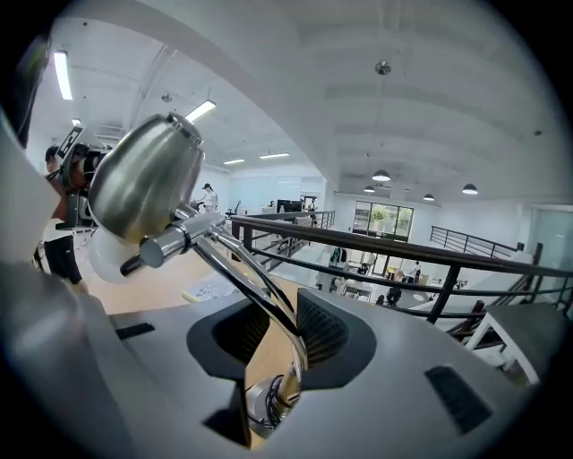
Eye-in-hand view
depth to the spot at (246, 138): 4.64 m
the spot at (369, 144) camera range: 3.82 m
greater camera distance (the spot at (327, 238), the spot at (295, 191)): the spot at (295, 191)
Distance (the spot at (246, 138), the spot at (295, 195)): 3.04 m
depth reading for the spot at (295, 195): 5.62 m
camera depth of the spot at (258, 127): 3.90 m
depth at the spot at (268, 136): 4.47 m
